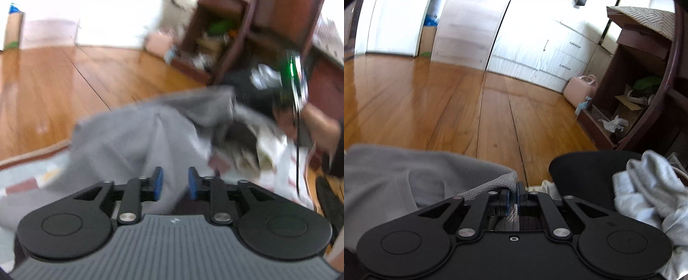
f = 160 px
1. Please report the distance between the lens and the white cabinets at [537, 42].
Its depth is about 104.3 centimetres.
2. depth of the wooden floor at [407, 96]
Maybe 49.0 centimetres.
3. Using depth, how far is the white cabinets at [537, 42] from the wooden floor at [407, 96]?
Approximately 96.5 centimetres.
4. Farther one, pixel [429, 211] or pixel [516, 86]?
Pixel [516, 86] is farther.
5. does pixel [519, 258] exceed 6.1 centimetres in distance from the camera
Reply YES or NO.
NO
6. what is distance of pixel [586, 174] to the camera
Around 18.8 centimetres.
7. Which one is more distant from the lens: pixel [507, 50] or pixel [563, 139]?
That's pixel [507, 50].
